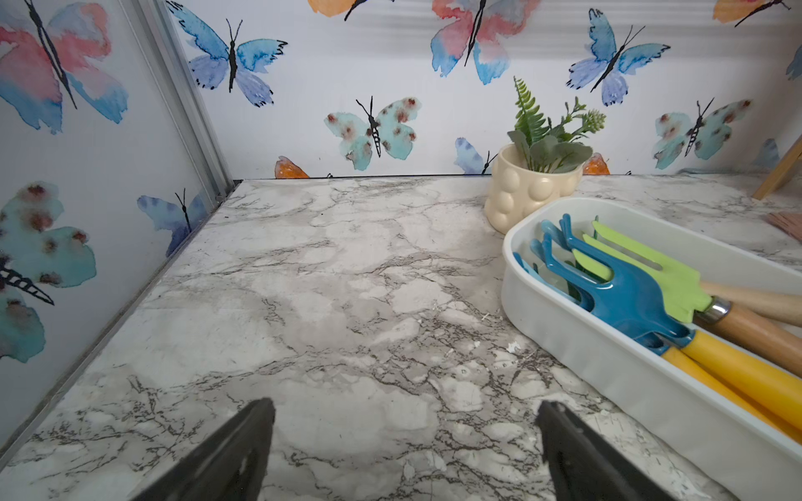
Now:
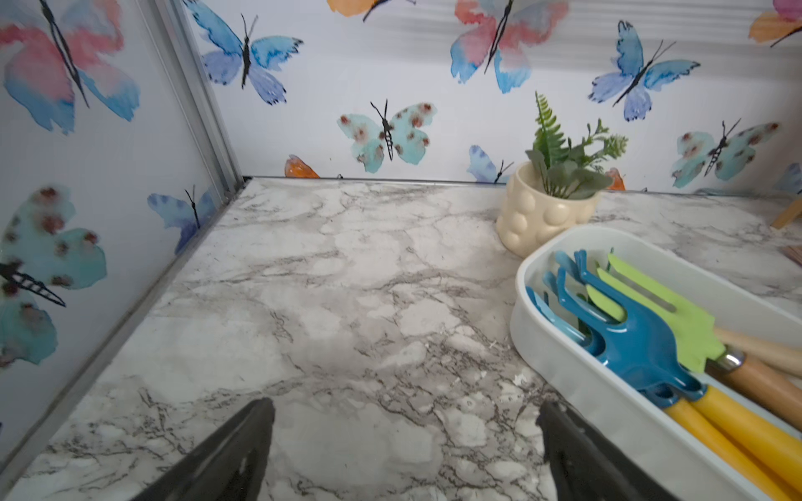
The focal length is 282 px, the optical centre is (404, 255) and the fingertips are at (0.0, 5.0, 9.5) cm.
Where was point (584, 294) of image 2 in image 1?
[571, 260]
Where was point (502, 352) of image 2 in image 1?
[494, 323]
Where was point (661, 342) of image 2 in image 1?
[649, 296]
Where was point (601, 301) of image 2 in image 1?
[588, 263]
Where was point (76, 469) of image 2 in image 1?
[63, 455]
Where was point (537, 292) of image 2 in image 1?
[525, 260]
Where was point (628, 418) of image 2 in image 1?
[620, 367]
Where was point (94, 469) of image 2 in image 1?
[81, 453]
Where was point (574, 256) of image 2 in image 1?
[560, 224]
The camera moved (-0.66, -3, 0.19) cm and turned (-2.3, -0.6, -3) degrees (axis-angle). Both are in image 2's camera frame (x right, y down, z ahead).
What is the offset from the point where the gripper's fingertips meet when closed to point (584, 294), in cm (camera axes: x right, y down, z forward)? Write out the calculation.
In image 1: (571, 260)
Lens distortion: small
Without the rotation = (571, 260) rotated by (2.3, 0.6, 3) degrees = (575, 258)
Shift in y = 258 - 294 = -36 px
Pixels from centre = 258 - 255 = 3 px
Depth = (focal length × move down - pixels from centre × move ahead) / shift = (282 × (-3) - 3 × 0.19) / (-36) = (-846 - 0.57) / (-36) = -846.57 / (-36) = 23.5 cm
Right of the camera ≈ 15.0 cm
Down from the camera ≈ 3.0 cm
Offset = (right, down, depth) - fingertips = (15.0, 3.0, 23.5) - (0.0, 5.0, 9.5) = (15.0, -2.0, 14.0) cm
Would the fingertips close on that exact spot? no
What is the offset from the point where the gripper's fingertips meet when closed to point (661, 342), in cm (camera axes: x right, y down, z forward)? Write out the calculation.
In image 1: (649, 296)
Lens distortion: small
Without the rotation = (649, 296) rotated by (2.3, 0.6, 3) degrees = (651, 298)
Shift in y = 298 - 342 = -44 px
Pixels from centre = 298 - 255 = 43 px
Depth = (focal length × move down - pixels from centre × move ahead) / shift = (282 × (-3) - 43 × 0.19) / (-44) = (-846 - 8.17) / (-44) = -854.17 / (-44) = 19.4 cm
Right of the camera ≈ 17.8 cm
Down from the camera ≈ 5.6 cm
Offset = (right, down, depth) - fingertips = (17.8, 5.6, 19.4) - (0.0, 5.0, 9.5) = (17.8, 0.6, 9.9) cm
Would the fingertips close on that exact spot? no
